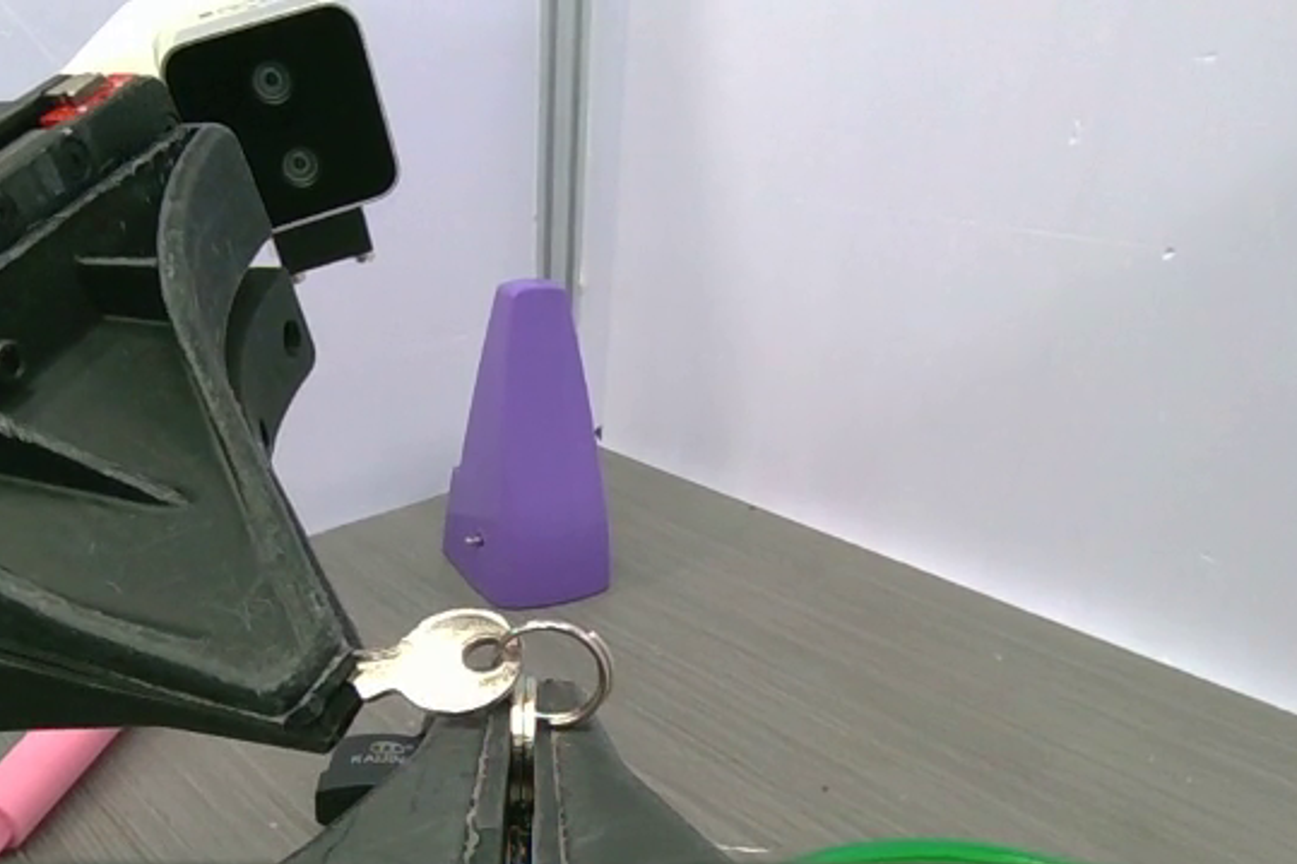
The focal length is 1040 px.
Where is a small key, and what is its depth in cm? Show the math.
Location: (419, 672)
Edges: (359, 661), (518, 661)
Span in pixels = 518 - 359 = 159 px
Physical span ≈ 1.9 cm
Depth = focal length × physical span / span in pixels = 1040 × 1.9 / 159 = 12.4 cm
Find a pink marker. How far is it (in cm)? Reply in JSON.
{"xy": [51, 756], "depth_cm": 49.3}
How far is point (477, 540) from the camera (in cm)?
69.5
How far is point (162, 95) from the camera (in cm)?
18.5
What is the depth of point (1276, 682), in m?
0.613
